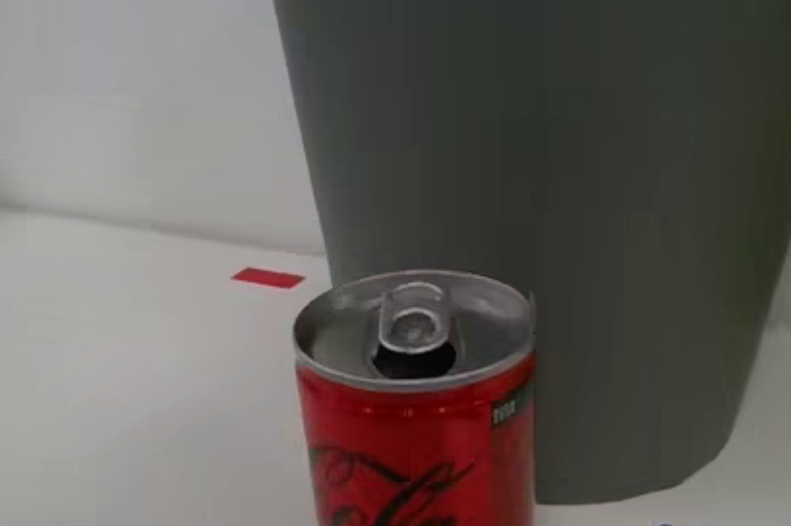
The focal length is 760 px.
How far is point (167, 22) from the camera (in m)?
0.473
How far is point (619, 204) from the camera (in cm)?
20.4
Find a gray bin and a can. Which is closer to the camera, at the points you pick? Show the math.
Gray bin: at (550, 62), depth ≈ 18.6 cm
Can: at (418, 494), depth ≈ 15.2 cm
Depths: 15.2 < 18.6
Closer to the camera: can
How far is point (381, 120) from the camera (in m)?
0.214
